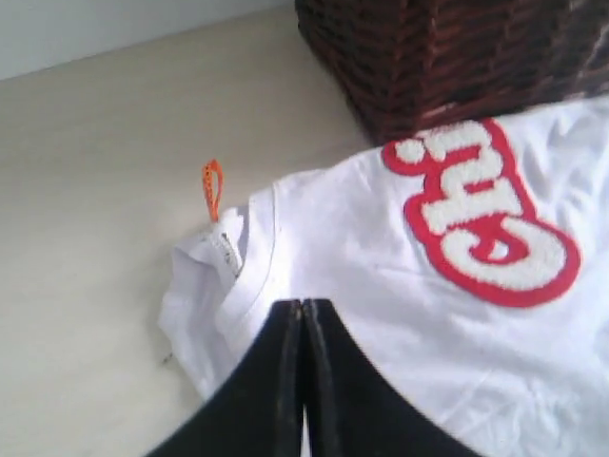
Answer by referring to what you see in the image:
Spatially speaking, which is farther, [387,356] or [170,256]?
[170,256]

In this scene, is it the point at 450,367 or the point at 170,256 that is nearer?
the point at 450,367

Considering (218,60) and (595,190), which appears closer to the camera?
(595,190)

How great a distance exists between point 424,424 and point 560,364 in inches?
9.78

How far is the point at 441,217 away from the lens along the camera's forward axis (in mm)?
327

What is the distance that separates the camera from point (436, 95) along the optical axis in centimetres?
36.1

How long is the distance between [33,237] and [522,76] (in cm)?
38.4

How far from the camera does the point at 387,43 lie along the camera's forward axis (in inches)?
13.39

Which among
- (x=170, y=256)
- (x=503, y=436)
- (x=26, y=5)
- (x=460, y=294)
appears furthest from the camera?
(x=26, y=5)

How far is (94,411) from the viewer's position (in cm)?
31.5

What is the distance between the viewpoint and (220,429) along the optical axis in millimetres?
70

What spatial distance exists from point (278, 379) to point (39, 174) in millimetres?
425

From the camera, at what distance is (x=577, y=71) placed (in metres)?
0.388

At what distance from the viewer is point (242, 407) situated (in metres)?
0.076

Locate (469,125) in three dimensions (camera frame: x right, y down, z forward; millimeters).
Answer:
(119, -75, 373)

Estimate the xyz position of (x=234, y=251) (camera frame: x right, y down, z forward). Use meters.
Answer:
(-0.044, 0.014, 0.325)

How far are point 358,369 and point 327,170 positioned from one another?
282mm

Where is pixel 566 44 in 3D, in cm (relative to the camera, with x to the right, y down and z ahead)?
(18.1, -12.7, 36.0)

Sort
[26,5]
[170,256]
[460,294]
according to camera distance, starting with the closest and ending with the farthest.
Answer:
[460,294]
[170,256]
[26,5]

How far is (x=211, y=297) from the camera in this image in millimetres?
351

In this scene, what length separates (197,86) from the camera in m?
0.492

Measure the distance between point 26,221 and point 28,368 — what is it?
128 millimetres

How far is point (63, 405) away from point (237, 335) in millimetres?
111
